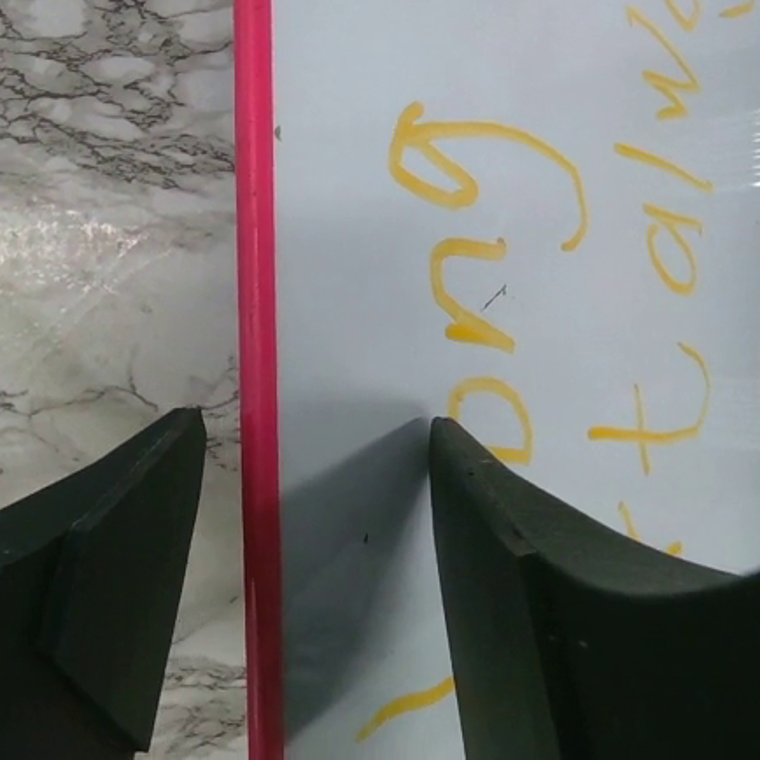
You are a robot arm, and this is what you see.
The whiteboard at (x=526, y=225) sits 8.1 centimeters from the gripper's fingertips.
